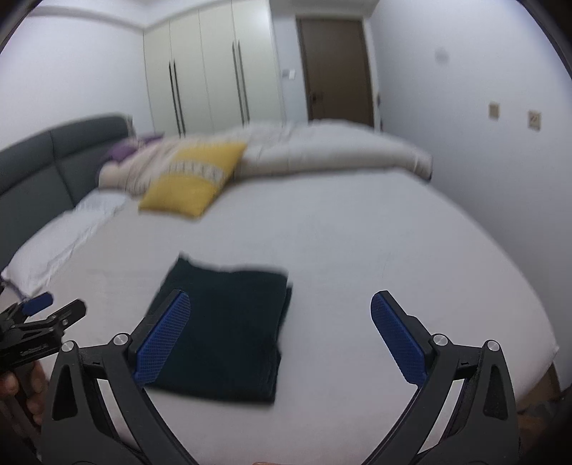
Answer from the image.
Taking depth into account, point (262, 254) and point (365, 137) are 29.9 inches apart.
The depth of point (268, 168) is 33.0 inches.
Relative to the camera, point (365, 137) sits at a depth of 33.9 inches.
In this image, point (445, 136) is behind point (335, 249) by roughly 29.2 inches.
